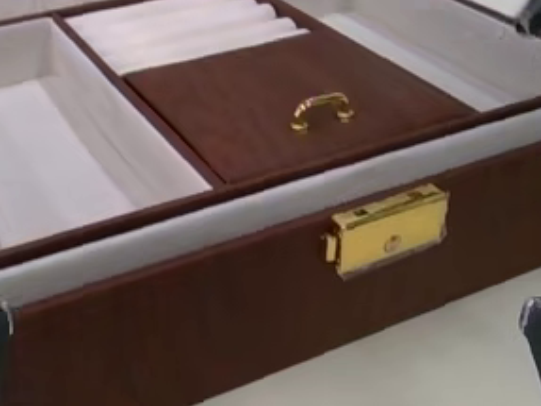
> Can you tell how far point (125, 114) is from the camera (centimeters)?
22.8
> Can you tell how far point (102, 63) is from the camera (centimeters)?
25.4
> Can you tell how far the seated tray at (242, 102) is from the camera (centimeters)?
22.7
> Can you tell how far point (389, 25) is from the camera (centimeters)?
34.4
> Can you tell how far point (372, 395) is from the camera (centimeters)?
20.6
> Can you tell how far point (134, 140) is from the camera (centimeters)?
22.3
